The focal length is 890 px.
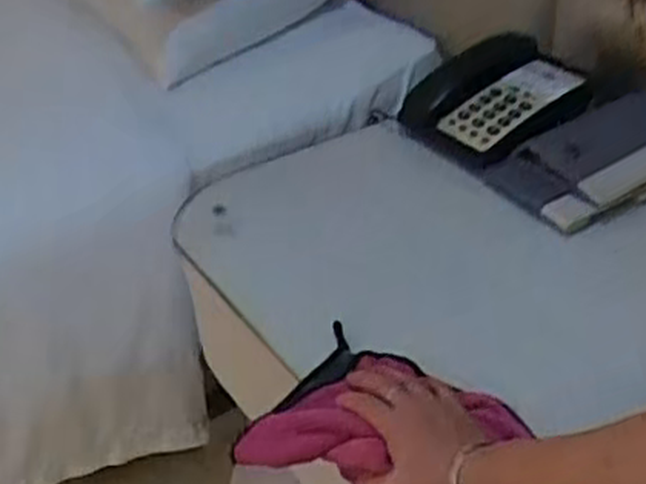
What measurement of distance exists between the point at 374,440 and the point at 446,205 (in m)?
0.54

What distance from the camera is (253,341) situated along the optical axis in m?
1.06

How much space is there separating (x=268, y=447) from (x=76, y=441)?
633 mm

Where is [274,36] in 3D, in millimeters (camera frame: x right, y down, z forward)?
(-82, -346, 1486)

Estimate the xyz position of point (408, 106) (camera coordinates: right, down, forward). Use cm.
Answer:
(11.0, -17.5, 114.8)

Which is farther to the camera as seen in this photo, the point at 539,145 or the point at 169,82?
the point at 169,82

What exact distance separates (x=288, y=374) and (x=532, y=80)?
0.50 meters

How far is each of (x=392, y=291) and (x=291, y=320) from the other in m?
0.15

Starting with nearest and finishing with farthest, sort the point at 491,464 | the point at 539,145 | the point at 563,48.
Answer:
the point at 491,464, the point at 539,145, the point at 563,48

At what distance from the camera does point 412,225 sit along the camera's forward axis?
1196 millimetres

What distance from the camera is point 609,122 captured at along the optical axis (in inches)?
42.79

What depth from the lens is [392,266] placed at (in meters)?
1.19

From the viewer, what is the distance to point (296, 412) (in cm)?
75.8

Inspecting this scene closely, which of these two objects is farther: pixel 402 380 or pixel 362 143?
pixel 362 143

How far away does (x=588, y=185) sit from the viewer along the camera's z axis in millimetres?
1020

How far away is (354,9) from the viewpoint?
1655 mm

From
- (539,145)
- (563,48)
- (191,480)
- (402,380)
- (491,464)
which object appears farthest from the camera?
(191,480)

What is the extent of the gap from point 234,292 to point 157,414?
0.37m

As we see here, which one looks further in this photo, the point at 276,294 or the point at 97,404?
the point at 97,404

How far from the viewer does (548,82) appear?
117.0 centimetres

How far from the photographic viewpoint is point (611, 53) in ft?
3.96

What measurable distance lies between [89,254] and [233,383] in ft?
1.01

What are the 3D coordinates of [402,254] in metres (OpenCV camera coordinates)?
(0.106, 0.017, 1.191)
